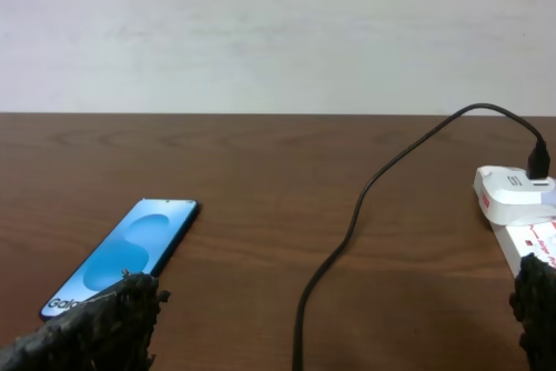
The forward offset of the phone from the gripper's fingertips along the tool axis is 20.5 cm.
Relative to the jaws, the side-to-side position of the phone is 18.0 cm left.
